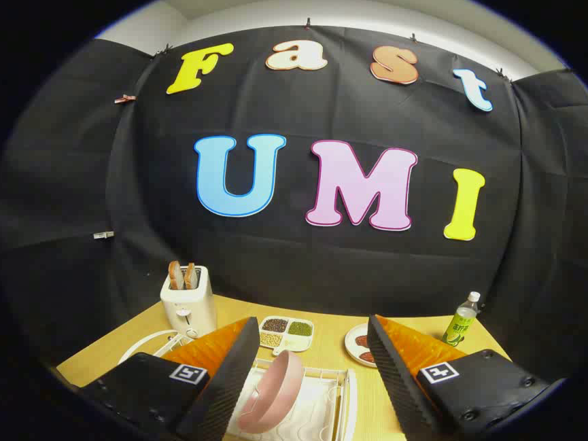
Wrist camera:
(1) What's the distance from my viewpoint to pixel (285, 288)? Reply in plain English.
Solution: Looking through the camera, pixel (285, 288) is about 756 mm away.
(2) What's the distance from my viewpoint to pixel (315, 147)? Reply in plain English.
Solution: Looking through the camera, pixel (315, 147) is about 680 mm away.
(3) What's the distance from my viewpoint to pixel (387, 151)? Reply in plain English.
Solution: Looking through the camera, pixel (387, 151) is about 654 mm away.
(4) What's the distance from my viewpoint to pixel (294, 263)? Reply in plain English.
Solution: Looking through the camera, pixel (294, 263) is about 741 mm away.
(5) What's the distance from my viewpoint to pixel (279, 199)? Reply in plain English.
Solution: Looking through the camera, pixel (279, 199) is about 718 mm away.
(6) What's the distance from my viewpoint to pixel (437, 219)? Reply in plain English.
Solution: Looking through the camera, pixel (437, 219) is about 665 mm away.
